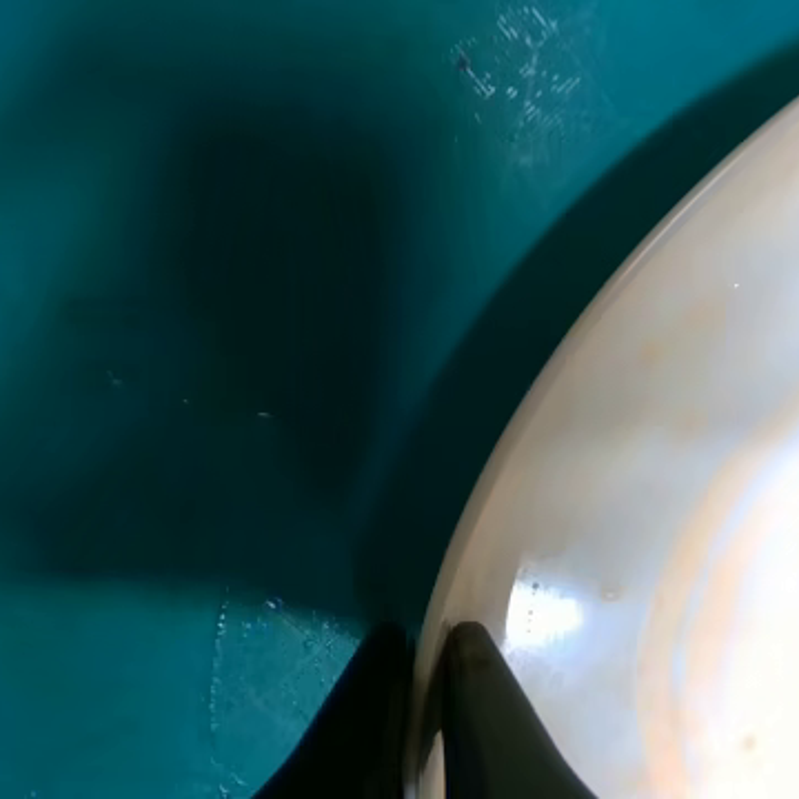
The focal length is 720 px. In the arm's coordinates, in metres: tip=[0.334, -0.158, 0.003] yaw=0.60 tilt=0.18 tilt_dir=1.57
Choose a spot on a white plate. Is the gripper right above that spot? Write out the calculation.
White plate: pixel (791, 562)
Where the gripper would land: (416, 627)
Offset right in the image ≈ 0.053 m
Offset up in the image ≈ 0.010 m
Image right, in the arm's axes = (cos(yaw), sin(yaw)) = (cos(0.60), sin(0.60)) = (0.825, 0.565)
Image up, in the arm's axes = (-sin(yaw), cos(yaw)) = (-0.565, 0.825)
Move = offset right * image right + offset up * image up = 0.053 * (0.825, 0.565) + 0.010 * (-0.565, 0.825) = (0.038, 0.038) m
Goal = tip + move = (0.334, -0.158) + (0.038, 0.038) = (0.372, -0.120) m
Distance to move = sqrt(0.038^2 + 0.038^2) = 0.054 m
Lined up (within 0.02 m)? 0.054 >= 0.02, so no
